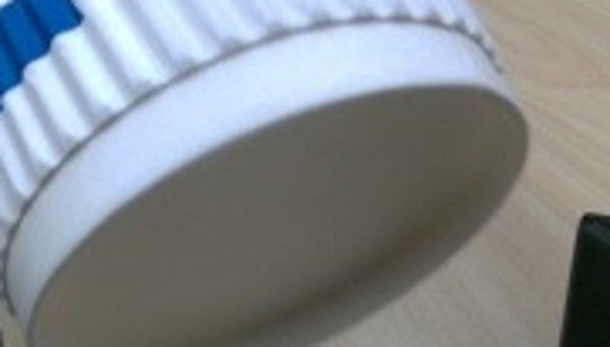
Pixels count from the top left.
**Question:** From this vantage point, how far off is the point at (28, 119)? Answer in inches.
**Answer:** 2.5 in

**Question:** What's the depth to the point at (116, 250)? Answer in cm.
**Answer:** 6.5 cm

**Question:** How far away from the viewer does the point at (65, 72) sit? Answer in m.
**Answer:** 0.063 m

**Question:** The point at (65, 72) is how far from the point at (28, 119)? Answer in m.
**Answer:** 0.006 m

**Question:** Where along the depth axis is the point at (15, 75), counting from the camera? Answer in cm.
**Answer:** 6.6 cm

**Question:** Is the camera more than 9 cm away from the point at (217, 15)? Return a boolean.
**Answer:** False

